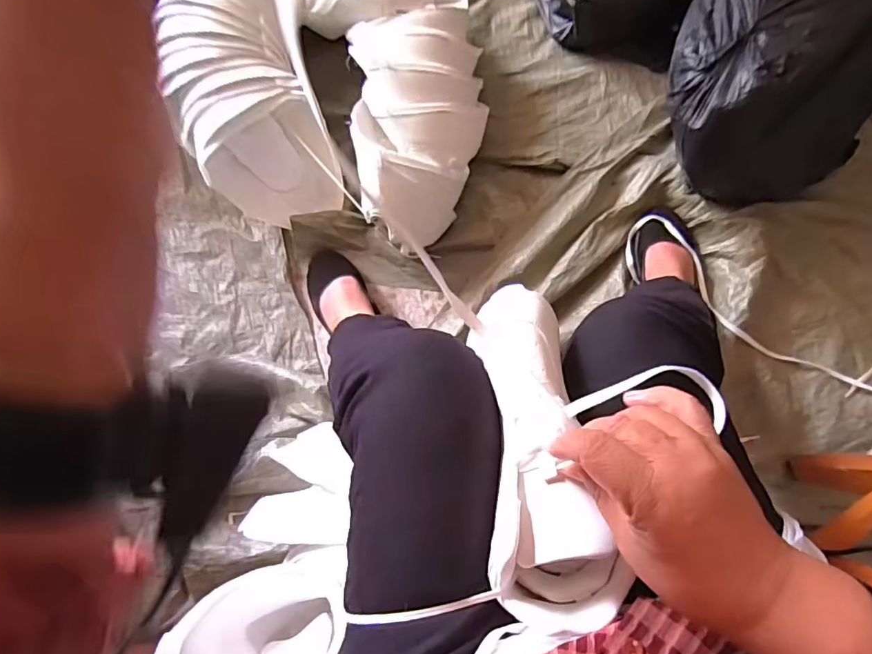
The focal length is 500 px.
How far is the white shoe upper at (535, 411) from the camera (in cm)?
35.6
